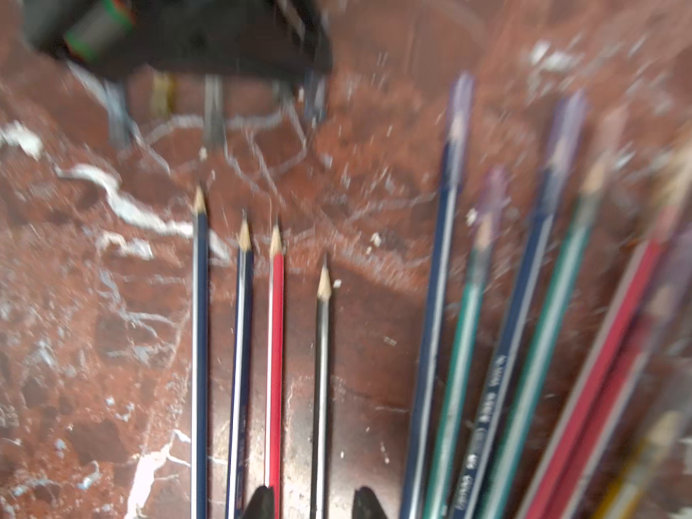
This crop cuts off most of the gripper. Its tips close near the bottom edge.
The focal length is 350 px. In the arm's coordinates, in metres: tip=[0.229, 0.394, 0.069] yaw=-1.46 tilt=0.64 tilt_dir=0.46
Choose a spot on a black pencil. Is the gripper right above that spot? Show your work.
Black pencil: at (322, 398)
Spot straight below the gripper: (346, 447)
Offset right in the picture ≈ -0.010 m
Offset up in the picture ≈ 0.019 m
Picture right, in the arm's axes = (cos(yaw), sin(yaw)) = (cos(-1.46), sin(-1.46)) = (0.111, -0.994)
Picture up, in the arm's axes = (-sin(yaw), cos(yaw)) = (0.994, 0.111)
Move = offset right × picture right + offset up × picture up = -0.010 × (0.111, -0.994) + 0.019 × (0.994, 0.111) = (0.018, 0.012) m
New position = tip + move = (0.229, 0.394) + (0.018, 0.012) = (0.247, 0.406) m
Distance to move = √(0.018² + 0.012²) = 0.022 m
Lined up (within 0.02 m)? 0.022 ≥ 0.02, so no
